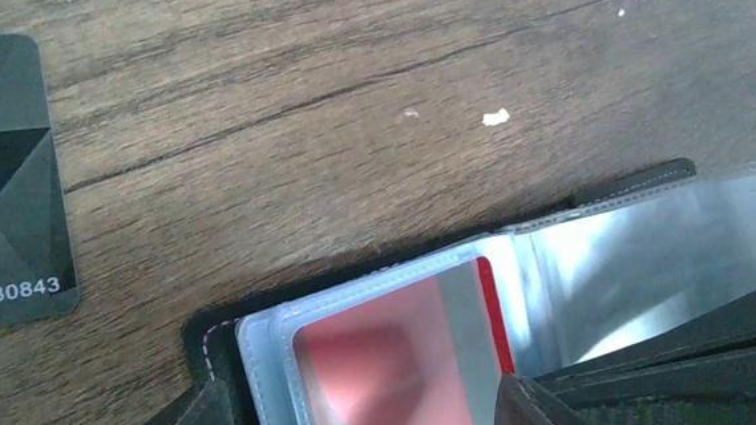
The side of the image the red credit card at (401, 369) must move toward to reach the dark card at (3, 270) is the left.
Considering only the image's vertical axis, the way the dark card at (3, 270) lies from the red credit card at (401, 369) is up.
